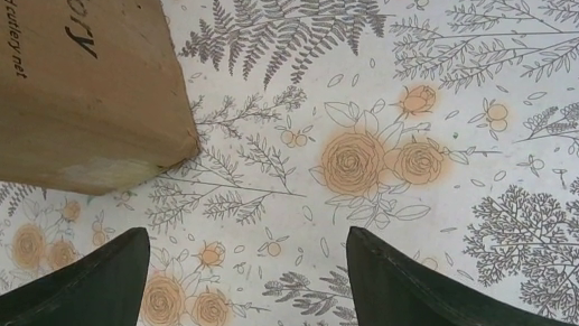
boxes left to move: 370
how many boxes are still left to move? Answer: 370 boxes
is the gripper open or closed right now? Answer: it's open, with a wide gap between its two fingers.
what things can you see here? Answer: a cardboard box, a floral-patterned surface, two dark gripper fingers
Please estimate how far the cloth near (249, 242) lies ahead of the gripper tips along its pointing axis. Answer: 8.3 centimeters
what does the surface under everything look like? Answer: pale, with orange flowers and grey leafy sprigs
